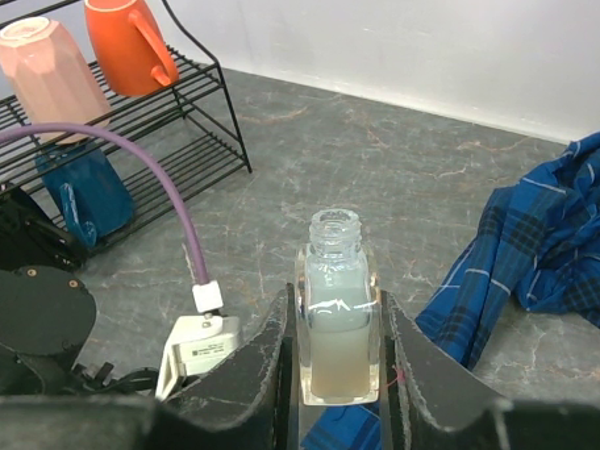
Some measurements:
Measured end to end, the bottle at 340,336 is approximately 0.051 m.
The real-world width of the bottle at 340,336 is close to 0.020 m.
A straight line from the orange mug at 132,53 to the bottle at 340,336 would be 0.562 m long.
